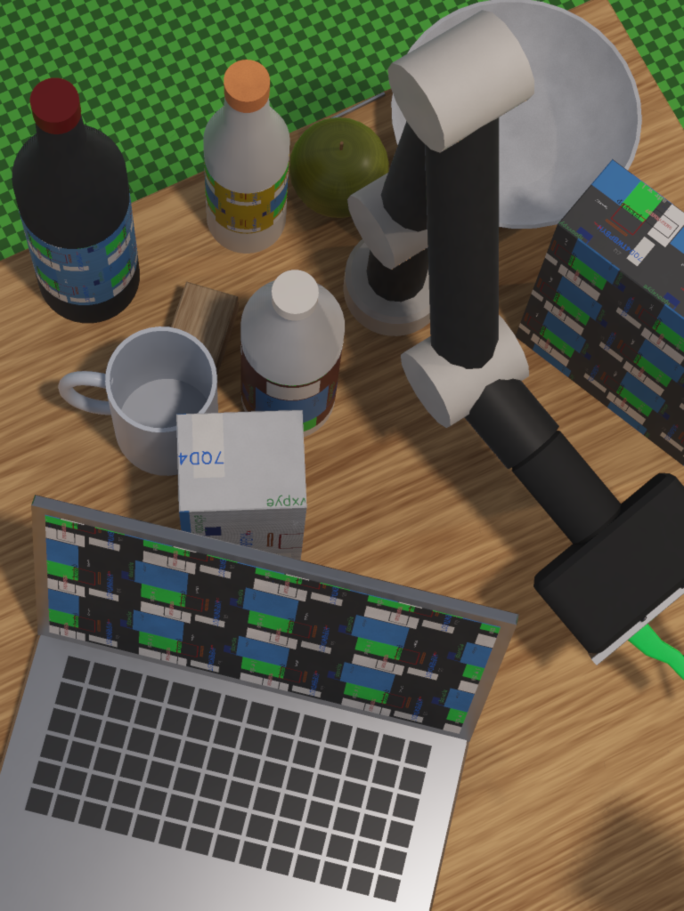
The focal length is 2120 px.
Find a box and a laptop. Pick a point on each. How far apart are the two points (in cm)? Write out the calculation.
Box: at (243, 479), depth ~ 137.9 cm
Laptop: at (232, 727), depth ~ 148.1 cm
Difference across the image ~ 17.5 cm
Depth difference = 148.1 - 137.9 = 10.2 cm
Straight-line distance = sqrt(difference across the image**2 + depth difference**2) = sqrt(17.5**2 + 10.2**2) = 20.3 cm
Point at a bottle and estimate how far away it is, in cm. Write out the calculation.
Position in the image: (291, 349)
Edges: (240, 344), (340, 358)
Span in pixels = sqrt((340 - 240)**2 + (358 - 344)**2) = 101 px
True span ~ 6.8 cm
Distance from the camera = focal length * true span / span in pixels = 2120 * 6.8 / 101 = 142.7 cm
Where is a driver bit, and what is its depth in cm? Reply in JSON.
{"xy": [360, 105], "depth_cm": 162.6}
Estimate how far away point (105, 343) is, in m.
1.568
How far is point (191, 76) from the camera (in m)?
2.292
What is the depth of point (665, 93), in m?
2.311
